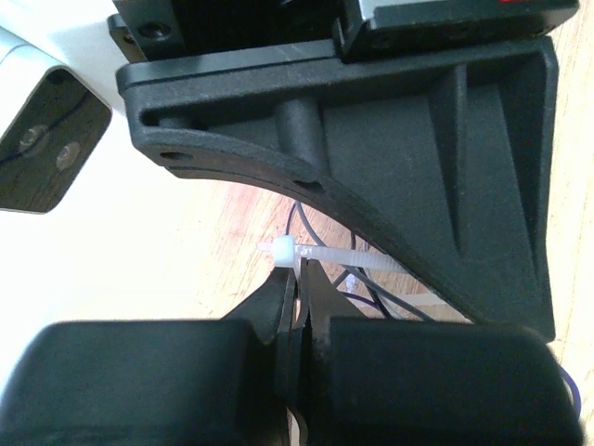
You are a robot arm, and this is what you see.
Operator: quick q: pixel (140, 297) under 16 cm from the cam?
Robot: no
Operator: Give me the range from the camera to pixel (252, 239). Give it in centimetres. No need to be exact.
Robot: 29 cm
Operator: what is distance of pixel (262, 153) to the camera
Give it in centimetres. No need to be exact.
Robot: 8 cm
Operator: Is it pixel (111, 105) or pixel (231, 328) that's farther from the camera?
Robot: pixel (111, 105)
Operator: what depth is pixel (19, 374) at
Give it in centimetres. No need to be exact.
Robot: 3 cm
Operator: Please report the distance between the lens and pixel (342, 89). Give it in centimetres. No need to be exact.
Robot: 8 cm
